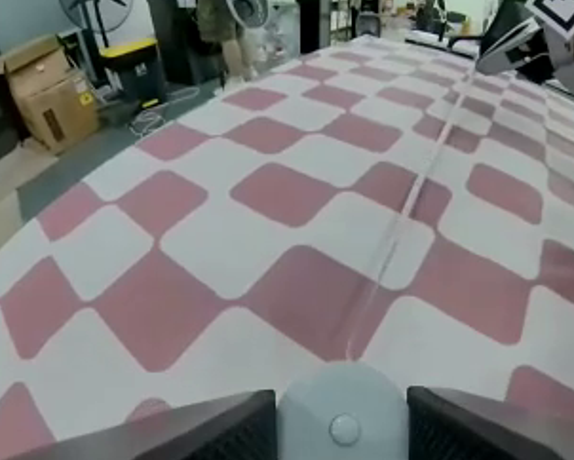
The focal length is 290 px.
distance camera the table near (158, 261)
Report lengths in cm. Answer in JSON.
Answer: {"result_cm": 21.4}
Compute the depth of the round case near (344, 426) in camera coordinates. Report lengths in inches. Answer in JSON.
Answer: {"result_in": 3.1}
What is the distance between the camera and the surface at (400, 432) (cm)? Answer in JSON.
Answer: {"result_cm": 7.8}
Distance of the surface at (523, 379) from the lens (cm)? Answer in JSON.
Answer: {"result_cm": 12.6}
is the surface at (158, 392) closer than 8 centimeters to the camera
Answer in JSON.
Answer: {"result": false}
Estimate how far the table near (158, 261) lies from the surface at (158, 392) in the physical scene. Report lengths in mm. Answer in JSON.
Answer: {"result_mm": 97}
